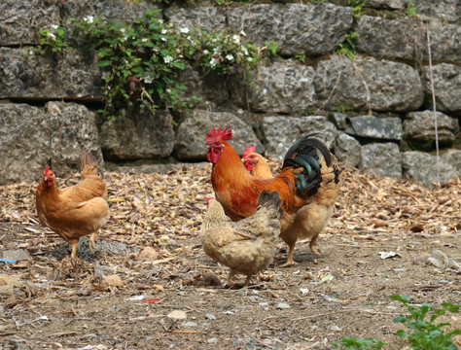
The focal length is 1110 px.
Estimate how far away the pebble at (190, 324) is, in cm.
713.3
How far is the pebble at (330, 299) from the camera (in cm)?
849.2
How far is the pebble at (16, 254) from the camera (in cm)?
1064.8
